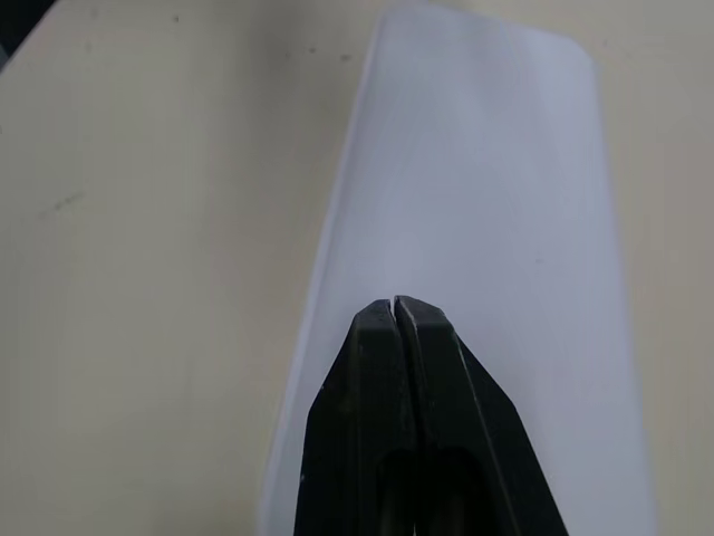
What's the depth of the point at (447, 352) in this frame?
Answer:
7.0 centimetres
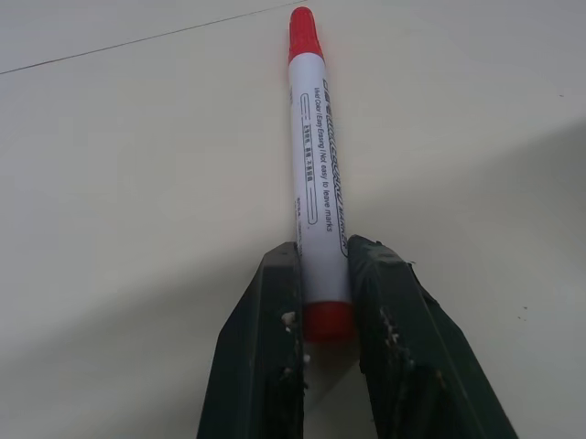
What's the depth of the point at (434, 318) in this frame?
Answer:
6.7 centimetres
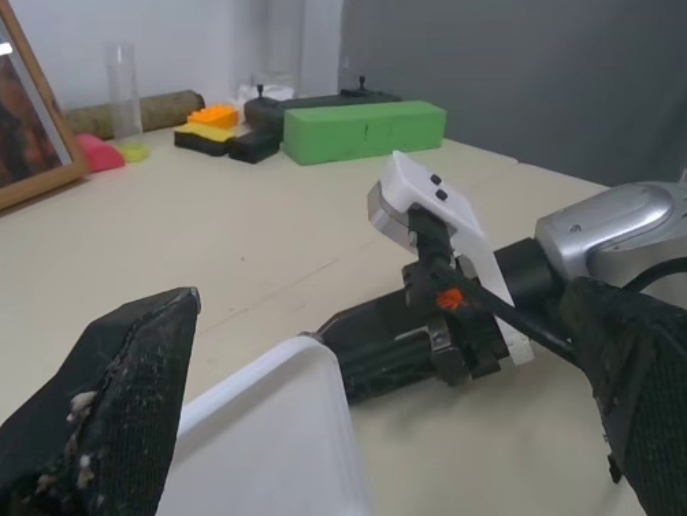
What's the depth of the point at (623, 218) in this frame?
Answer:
25.2 centimetres
